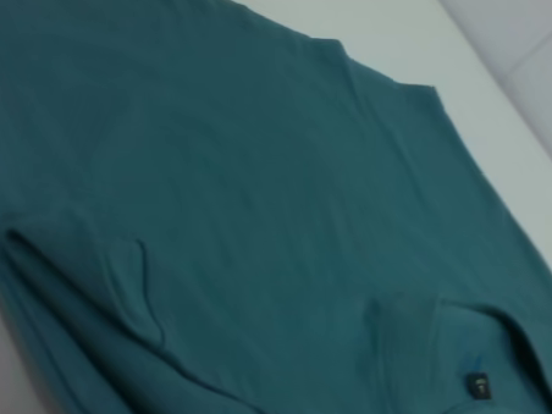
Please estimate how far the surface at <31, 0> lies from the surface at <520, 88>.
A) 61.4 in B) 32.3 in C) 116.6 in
B) 32.3 in
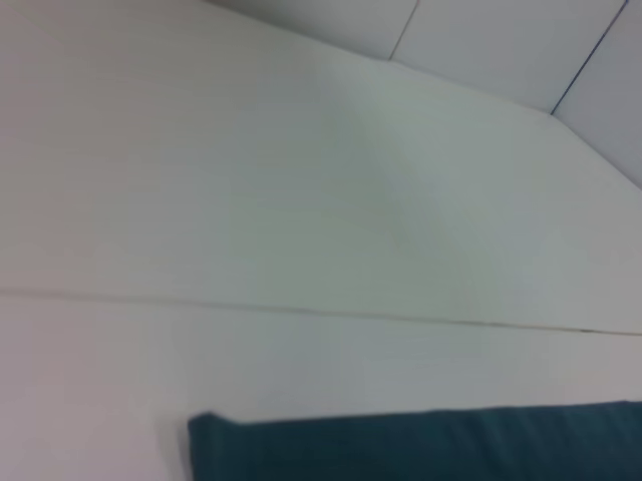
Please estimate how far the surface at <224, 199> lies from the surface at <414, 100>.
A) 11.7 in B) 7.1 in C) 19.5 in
C) 19.5 in
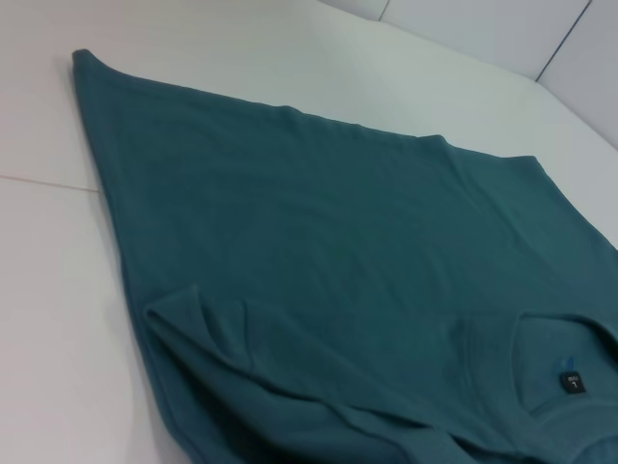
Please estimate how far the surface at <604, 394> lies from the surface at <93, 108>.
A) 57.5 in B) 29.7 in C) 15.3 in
C) 15.3 in
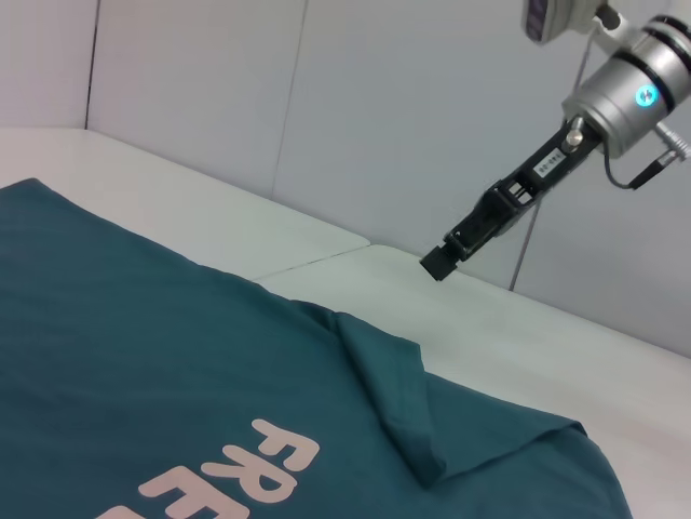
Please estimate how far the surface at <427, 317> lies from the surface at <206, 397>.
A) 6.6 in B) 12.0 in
B) 12.0 in
